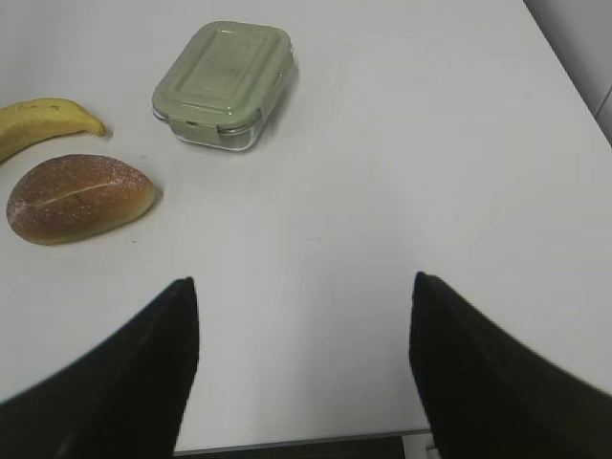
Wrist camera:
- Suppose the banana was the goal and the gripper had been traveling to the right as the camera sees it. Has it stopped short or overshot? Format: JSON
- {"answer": "overshot"}
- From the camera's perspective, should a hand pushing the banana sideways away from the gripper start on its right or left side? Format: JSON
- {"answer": "right"}
